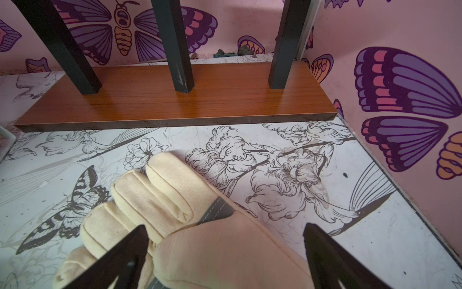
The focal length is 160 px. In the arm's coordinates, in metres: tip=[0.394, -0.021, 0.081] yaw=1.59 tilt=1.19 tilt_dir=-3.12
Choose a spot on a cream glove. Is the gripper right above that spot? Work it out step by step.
Cream glove: at (175, 200)
Going straight down, the gripper lands at: (227, 252)
Error right in the image ~ -0.053 m
Error up in the image ~ 0.042 m
Image right, in the arm's axes = (cos(yaw), sin(yaw)) = (cos(1.59), sin(1.59)) = (-0.019, 1.000)
Image up, in the arm's axes = (-sin(yaw), cos(yaw)) = (-1.000, -0.019)
Move = error right * image right + error up * image up = -0.053 * (-0.019, 1.000) + 0.042 * (-1.000, -0.019) = (-0.041, -0.054) m
New position = tip + move = (0.394, -0.021) + (-0.041, -0.054) = (0.353, -0.075) m
Distance to move = sqrt((-0.041)**2 + (-0.054)**2) = 0.068 m
Lined up (within 0.02 m)? 0.068 >= 0.02, so no
